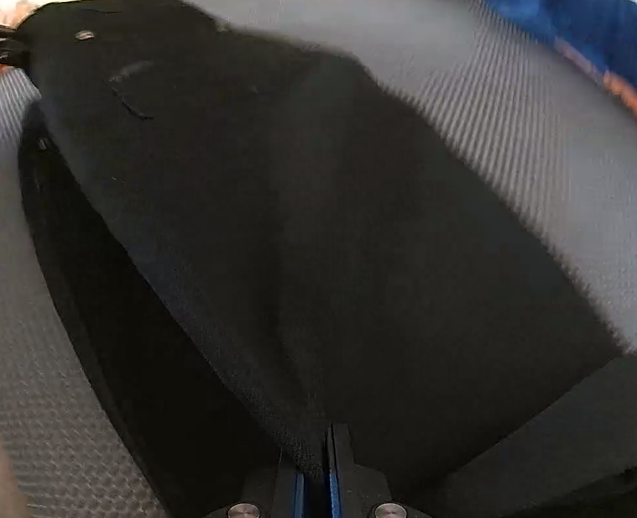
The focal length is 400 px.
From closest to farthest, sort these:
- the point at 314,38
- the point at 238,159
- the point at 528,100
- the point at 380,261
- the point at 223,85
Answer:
the point at 380,261, the point at 238,159, the point at 223,85, the point at 528,100, the point at 314,38

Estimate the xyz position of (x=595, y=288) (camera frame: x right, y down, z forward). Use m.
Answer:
(0.160, 0.010, 0.195)

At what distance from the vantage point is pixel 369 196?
18.4 cm

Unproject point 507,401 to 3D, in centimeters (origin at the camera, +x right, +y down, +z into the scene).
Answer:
(7.4, 5.2, 13.7)

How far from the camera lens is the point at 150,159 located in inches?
7.22

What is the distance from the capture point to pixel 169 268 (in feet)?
0.473

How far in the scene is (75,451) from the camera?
14.7cm

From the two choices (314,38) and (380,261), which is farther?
(314,38)

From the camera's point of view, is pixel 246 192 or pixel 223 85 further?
pixel 223 85

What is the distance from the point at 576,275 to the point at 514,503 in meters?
0.139

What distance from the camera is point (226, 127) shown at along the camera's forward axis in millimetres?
205

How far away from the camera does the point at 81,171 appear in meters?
0.175

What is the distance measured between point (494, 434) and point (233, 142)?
179 millimetres

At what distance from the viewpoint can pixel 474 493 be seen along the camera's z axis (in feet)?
0.395

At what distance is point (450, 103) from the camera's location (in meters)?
0.282

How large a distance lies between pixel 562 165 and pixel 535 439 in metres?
0.207

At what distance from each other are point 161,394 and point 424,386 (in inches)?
4.21

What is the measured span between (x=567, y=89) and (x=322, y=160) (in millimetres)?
290

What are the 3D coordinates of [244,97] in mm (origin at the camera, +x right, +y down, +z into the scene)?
(-42, -95, 220)

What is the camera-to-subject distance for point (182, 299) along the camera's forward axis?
0.445 ft

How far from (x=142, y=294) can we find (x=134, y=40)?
0.193 m

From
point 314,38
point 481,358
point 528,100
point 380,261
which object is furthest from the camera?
point 314,38
